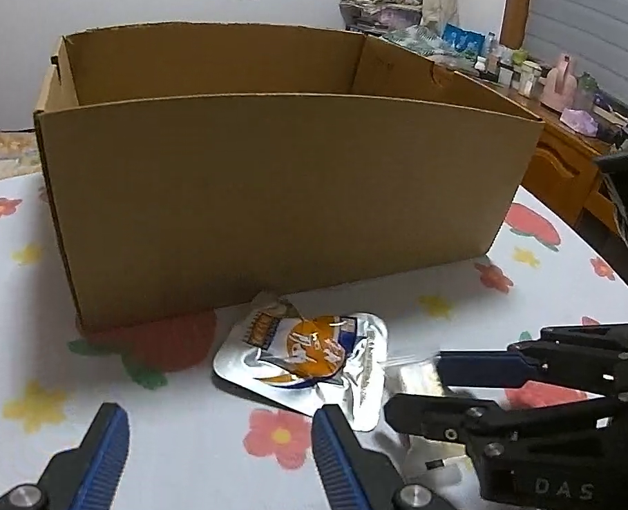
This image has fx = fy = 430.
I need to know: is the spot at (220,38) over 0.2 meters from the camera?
Yep.
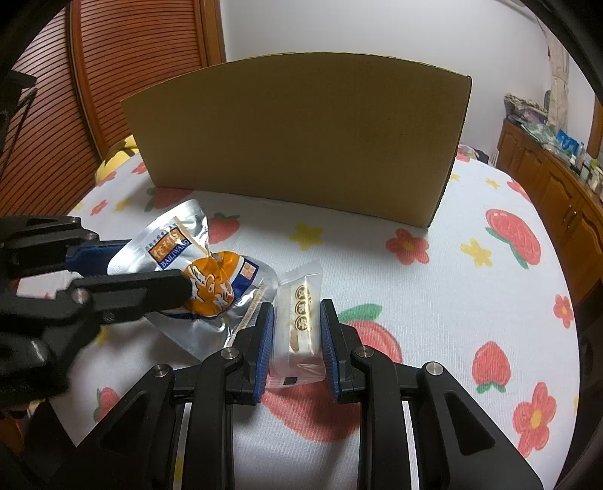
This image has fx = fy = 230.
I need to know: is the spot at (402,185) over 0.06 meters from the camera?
Yep.
